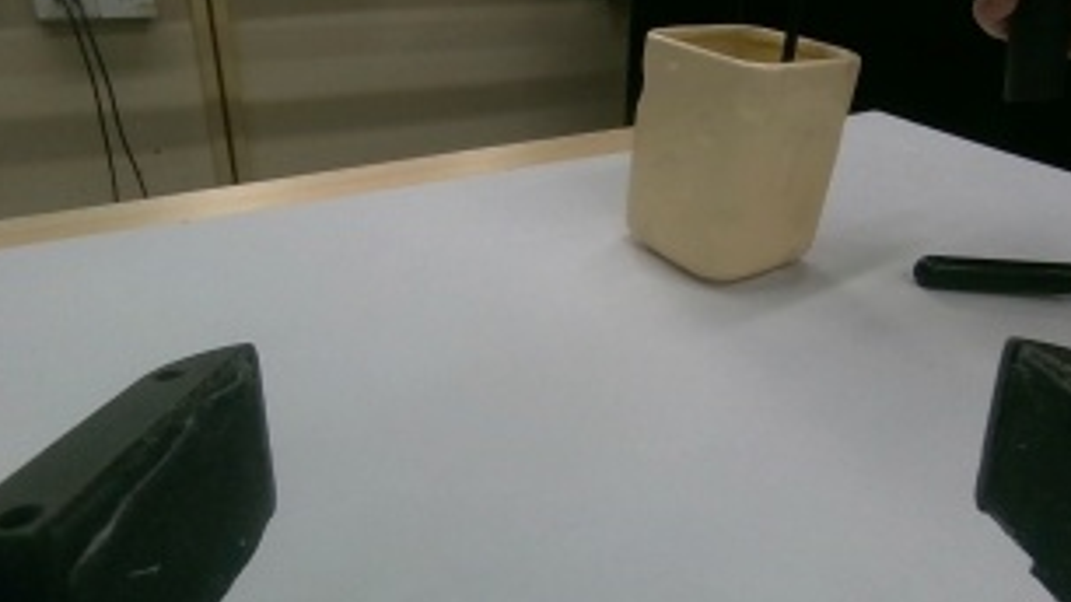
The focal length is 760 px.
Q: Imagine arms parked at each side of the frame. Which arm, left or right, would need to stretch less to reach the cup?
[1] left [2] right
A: 2
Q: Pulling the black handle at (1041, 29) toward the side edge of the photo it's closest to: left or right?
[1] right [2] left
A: 1
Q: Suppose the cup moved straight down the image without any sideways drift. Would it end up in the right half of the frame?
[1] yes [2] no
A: 1
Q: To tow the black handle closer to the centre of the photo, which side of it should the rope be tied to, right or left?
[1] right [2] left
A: 2
